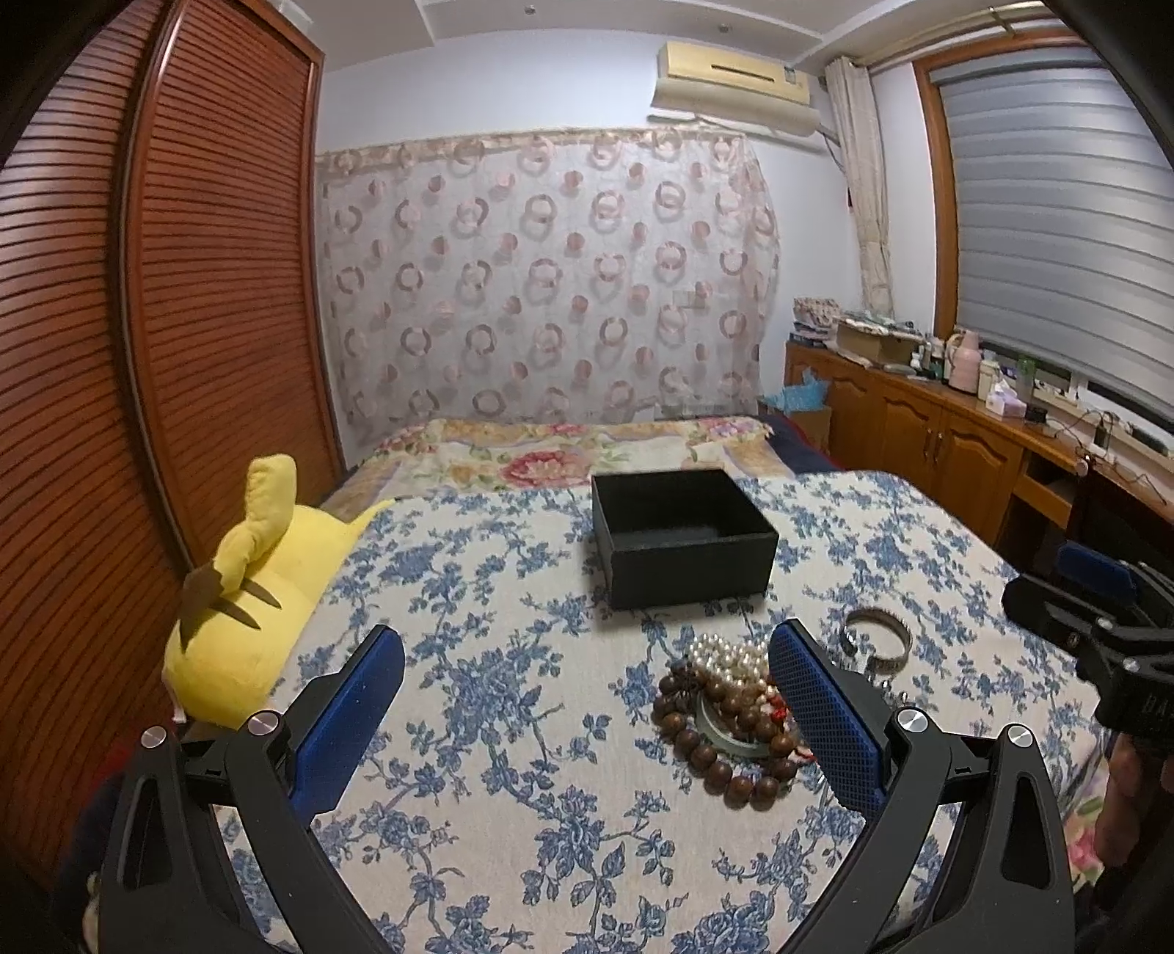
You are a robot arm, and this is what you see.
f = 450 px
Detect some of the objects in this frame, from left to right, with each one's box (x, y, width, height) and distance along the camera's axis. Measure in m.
yellow plush toy: [163, 455, 227, 274]; 0.428 m
black open box: [592, 469, 187, 141]; 0.417 m
brown wooden bead bracelet: [652, 661, 151, 148]; 0.235 m
white pearl necklace: [686, 633, 92, 67]; 0.250 m
cardboard box: [787, 407, 45, 47]; 1.864 m
cardboard box: [836, 321, 81, 44]; 1.508 m
brown wooden cabinet: [873, 387, 68, 108]; 1.382 m

